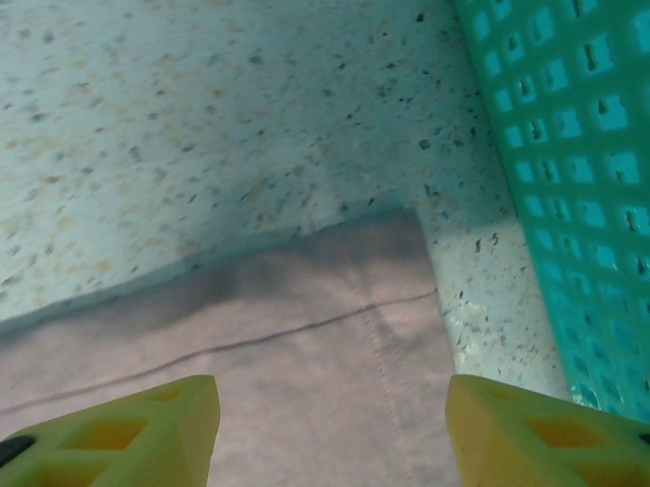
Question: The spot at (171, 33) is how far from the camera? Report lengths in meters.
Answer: About 0.113 m.

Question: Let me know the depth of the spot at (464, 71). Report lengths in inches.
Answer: About 5.1 in.

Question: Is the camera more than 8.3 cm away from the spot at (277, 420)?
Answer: Yes.

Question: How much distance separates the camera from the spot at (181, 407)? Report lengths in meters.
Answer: About 0.074 m.

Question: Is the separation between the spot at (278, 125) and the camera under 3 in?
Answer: No.

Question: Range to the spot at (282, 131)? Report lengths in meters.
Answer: About 0.121 m.

